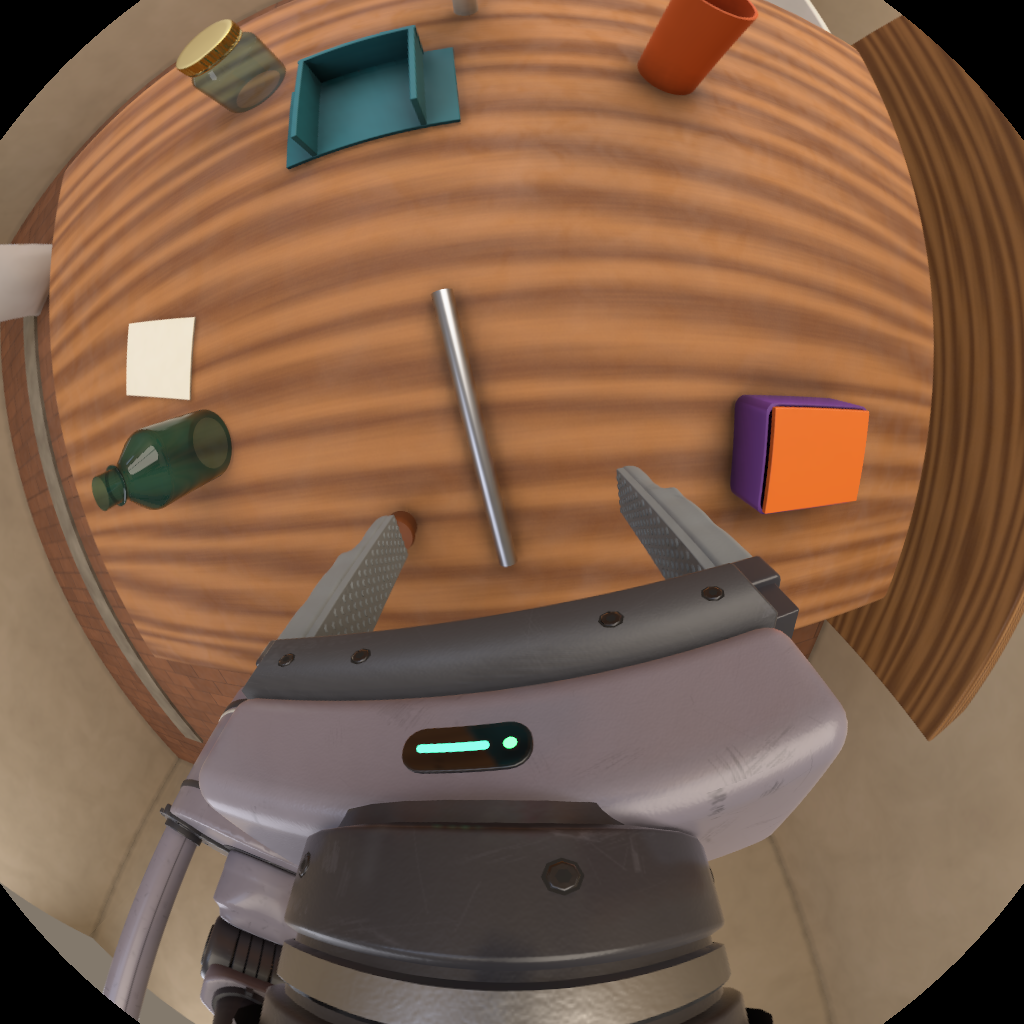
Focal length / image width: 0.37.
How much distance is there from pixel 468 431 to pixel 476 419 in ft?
0.035

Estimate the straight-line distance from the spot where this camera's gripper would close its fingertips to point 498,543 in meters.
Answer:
0.122

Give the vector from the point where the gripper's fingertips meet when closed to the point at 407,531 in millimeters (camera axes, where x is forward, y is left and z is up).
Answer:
(98, 77, -14)

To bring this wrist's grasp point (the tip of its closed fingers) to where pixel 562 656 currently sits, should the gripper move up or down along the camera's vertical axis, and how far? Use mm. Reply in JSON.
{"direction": "down", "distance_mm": 23}

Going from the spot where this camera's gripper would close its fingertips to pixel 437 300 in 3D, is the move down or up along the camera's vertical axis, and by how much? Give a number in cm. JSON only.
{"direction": "up", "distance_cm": 14.8}

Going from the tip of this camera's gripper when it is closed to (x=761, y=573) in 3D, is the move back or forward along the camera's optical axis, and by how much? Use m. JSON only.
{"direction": "back", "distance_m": 0.107}

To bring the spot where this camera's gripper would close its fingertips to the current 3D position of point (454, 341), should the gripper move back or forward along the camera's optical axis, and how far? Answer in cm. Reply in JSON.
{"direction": "forward", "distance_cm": 5.9}

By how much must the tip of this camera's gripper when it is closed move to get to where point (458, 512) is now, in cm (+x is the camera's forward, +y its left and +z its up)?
(12.5, 4.2, 0.0)

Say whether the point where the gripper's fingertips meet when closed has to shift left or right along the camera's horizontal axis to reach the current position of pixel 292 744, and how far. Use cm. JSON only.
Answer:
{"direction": "left", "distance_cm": 3.5}

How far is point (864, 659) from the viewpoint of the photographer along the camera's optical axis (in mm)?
632

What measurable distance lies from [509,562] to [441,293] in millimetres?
214

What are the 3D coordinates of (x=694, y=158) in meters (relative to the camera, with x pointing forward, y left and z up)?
(0.191, -0.150, 0.291)

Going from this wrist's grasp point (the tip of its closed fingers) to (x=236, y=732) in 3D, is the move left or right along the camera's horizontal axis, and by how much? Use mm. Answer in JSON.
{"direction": "left", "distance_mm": 50}

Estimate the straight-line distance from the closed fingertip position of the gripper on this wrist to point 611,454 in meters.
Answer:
0.142

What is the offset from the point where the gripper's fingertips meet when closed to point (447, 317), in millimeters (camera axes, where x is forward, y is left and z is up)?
(52, 42, 135)

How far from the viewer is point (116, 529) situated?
0.316 m

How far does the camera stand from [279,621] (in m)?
0.360

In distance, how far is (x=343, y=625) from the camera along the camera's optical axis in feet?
0.379

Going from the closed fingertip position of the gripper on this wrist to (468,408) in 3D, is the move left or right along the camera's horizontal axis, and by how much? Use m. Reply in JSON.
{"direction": "left", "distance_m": 0.029}
